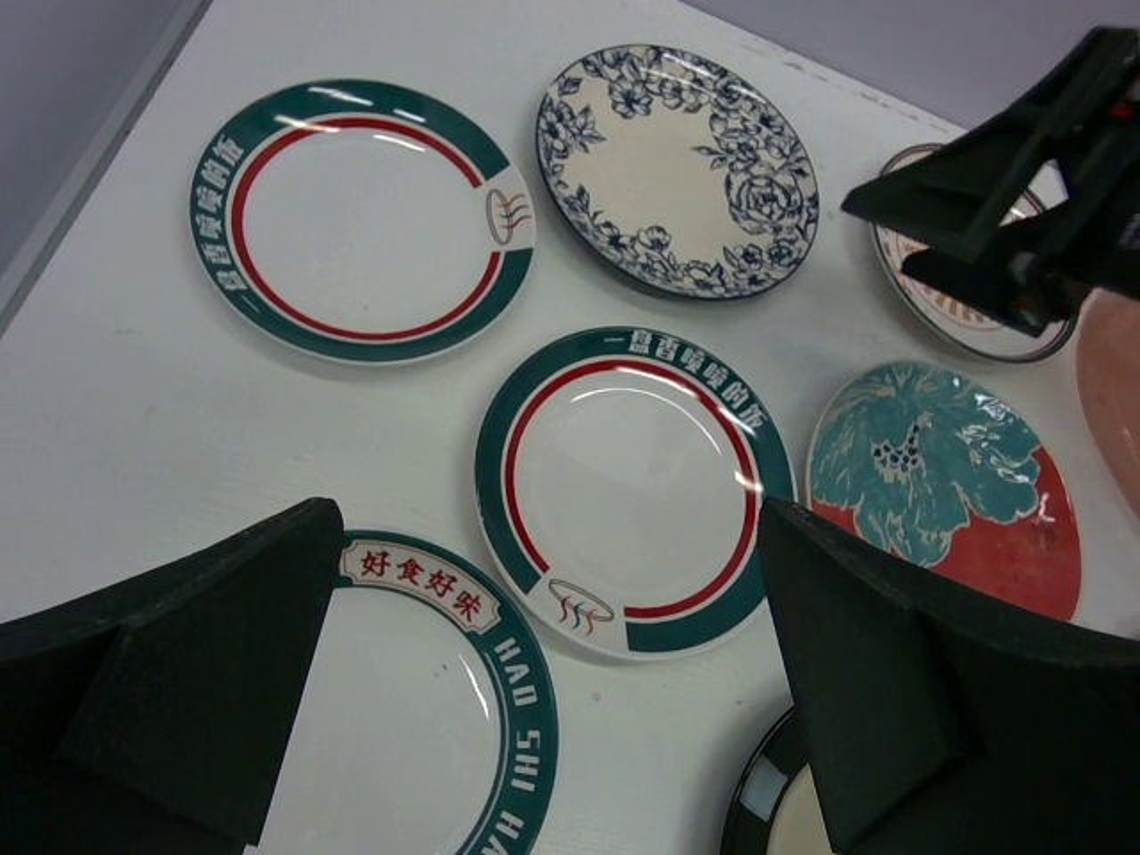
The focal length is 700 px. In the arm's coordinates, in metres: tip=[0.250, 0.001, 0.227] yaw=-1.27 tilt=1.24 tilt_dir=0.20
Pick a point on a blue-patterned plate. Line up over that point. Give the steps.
Blue-patterned plate: pixel (674, 168)
Where the gripper would land: (450, 613)
Gap right in the image ≈ 0.147 m
Gap up in the image ≈ 0.322 m
Image right, in the arm's axes = (cos(yaw), sin(yaw)) = (cos(-1.27), sin(-1.27)) = (0.296, -0.955)
Image up, in the arm's axes = (-sin(yaw), cos(yaw)) = (0.955, 0.296)
Move = gap right × image right + gap up × image up = 0.147 × (0.296, -0.955) + 0.322 × (0.955, 0.296) = (0.351, -0.045) m
Target = tip + move = (0.250, 0.001) + (0.351, -0.045) = (0.601, -0.044) m
Length of the move = √(0.351² + (-0.045)²) = 0.354 m
Lined up before moving (within 0.02 m)? 0.354 ≥ 0.02, so no
